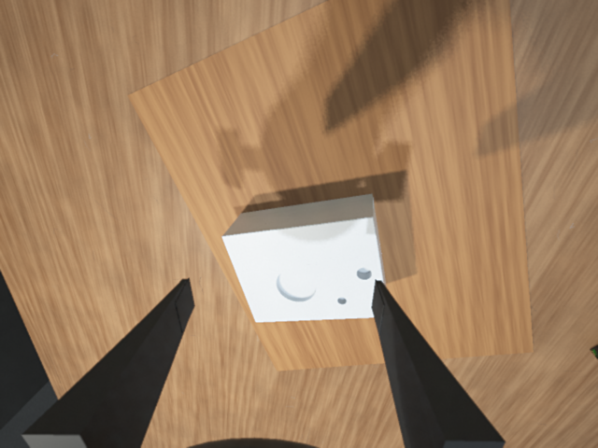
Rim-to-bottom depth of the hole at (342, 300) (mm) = 6
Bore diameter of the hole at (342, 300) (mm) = 7
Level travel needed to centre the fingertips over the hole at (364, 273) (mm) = 54
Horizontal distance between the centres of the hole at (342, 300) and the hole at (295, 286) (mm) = 37
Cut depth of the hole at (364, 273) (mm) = 8
